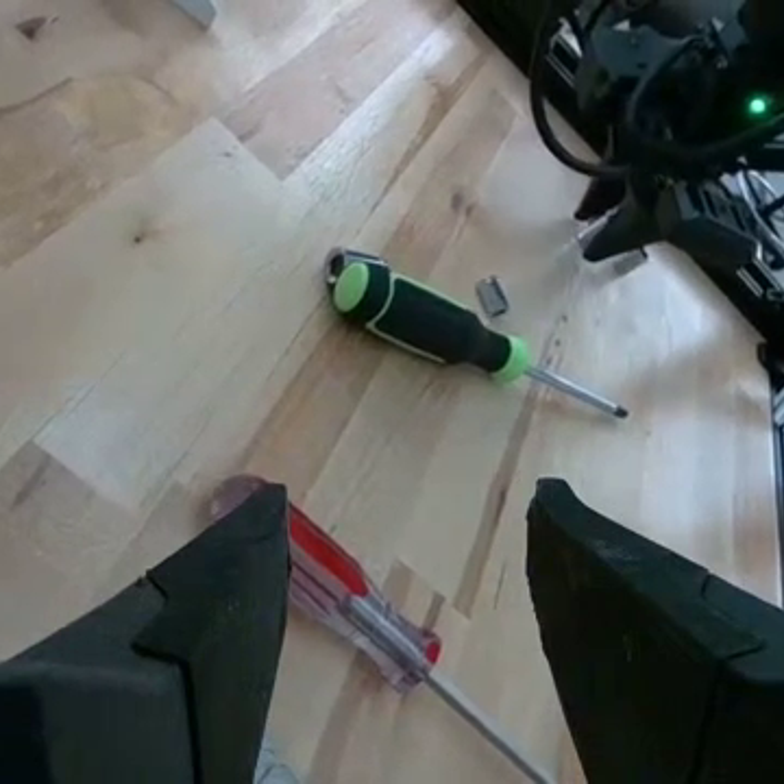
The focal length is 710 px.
What is the distance between the camera and the red-handled screwdriver at <336, 595>? Tell me briefly. -> 9.3 inches from the camera.
how much do i slide the jaws over and up or down so they're lined up on the red-handled screwdriver at <336, 595>
Answer in a sentence. -> Correction is 0.6 inches left and 3.4 inches down.
